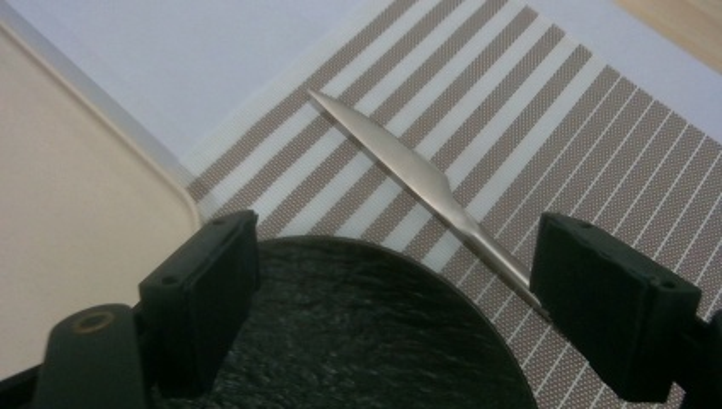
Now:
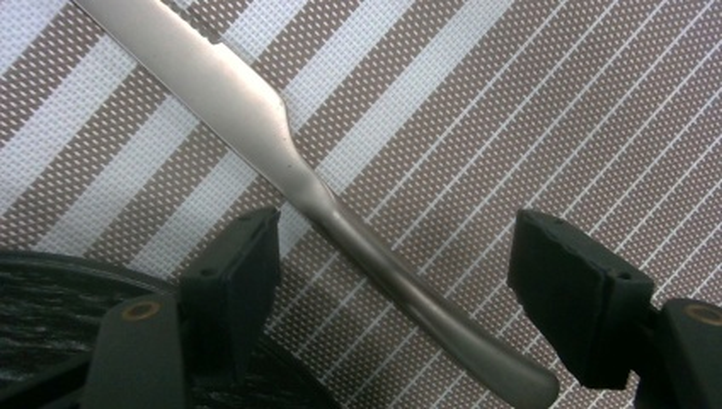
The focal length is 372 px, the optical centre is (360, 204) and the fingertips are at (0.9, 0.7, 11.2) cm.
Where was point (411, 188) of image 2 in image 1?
[515, 223]
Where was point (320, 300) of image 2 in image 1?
[470, 288]
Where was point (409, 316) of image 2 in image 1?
[525, 299]
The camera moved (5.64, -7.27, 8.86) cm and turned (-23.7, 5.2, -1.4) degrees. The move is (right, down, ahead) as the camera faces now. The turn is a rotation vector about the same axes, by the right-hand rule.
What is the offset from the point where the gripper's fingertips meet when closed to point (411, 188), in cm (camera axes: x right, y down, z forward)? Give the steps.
Same point in image 1: (515, 223)
Lens distortion: small
Without the rotation = (515, 223) rotated by (23.7, -5.2, 1.4) degrees = (486, 69)
Shift in y = 69 - 188 = -119 px
Pixels from centre = 69 - 204 = -135 px
Depth = (focal length · move down - pixels from centre · move ahead) / shift = (372 · (-7.27) - (-135) · 8.86) / (-119) = (-2704.44 - (-1196.1)) / (-119) = -1508.34 / (-119) = 12.7 cm
Right of the camera = (x - centre x) · depth / focal length = (411 - 360) · 12.7 / 372 = 1.7 cm
Down from the camera = (y - centre y) · depth / focal length = (188 - 204) · 12.7 / 372 = -0.5 cm
Offset = (right, down, depth) - fingertips = (1.7, -0.5, 12.7) - (0.9, 0.7, 11.2) = (0.8, -1.2, 1.5) cm
Would closing now pinch that exact spot? no
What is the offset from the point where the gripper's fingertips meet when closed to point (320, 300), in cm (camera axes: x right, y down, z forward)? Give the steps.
Same point in image 1: (470, 288)
Lens distortion: small
Without the rotation = (470, 288) rotated by (23.7, -5.2, 1.4) degrees = (433, 134)
Shift in y = 134 - 300 = -166 px
Pixels from centre = 134 - 204 = -70 px
Depth = (focal length · move down - pixels from centre · move ahead) / shift = (372 · (-7.27) - (-70) · 8.86) / (-166) = (-2704.44 - (-620.2)) / (-166) = -2084.24 / (-166) = 12.6 cm
Right of the camera = (x - centre x) · depth / focal length = (320 - 360) · 12.6 / 372 = -1.4 cm
Down from the camera = (y - centre y) · depth / focal length = (300 - 204) · 12.6 / 372 = 3.3 cm
Offset = (right, down, depth) - fingertips = (-1.4, 3.3, 12.6) - (0.9, 0.7, 11.2) = (-2.3, 2.6, 1.4) cm
Would closing now pinch that exact spot? no
